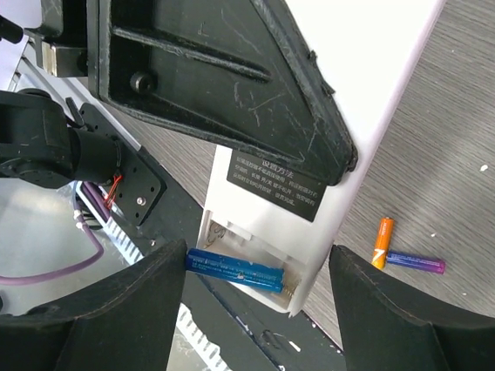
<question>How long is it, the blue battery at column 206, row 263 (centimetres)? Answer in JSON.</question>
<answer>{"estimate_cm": 4}</answer>
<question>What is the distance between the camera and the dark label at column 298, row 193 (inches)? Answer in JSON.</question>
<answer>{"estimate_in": 5}</answer>
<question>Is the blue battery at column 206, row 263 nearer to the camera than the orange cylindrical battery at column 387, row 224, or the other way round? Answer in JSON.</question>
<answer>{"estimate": "blue battery"}</answer>
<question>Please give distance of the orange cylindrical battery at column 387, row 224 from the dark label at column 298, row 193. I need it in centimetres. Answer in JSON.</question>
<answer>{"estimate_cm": 18}</answer>
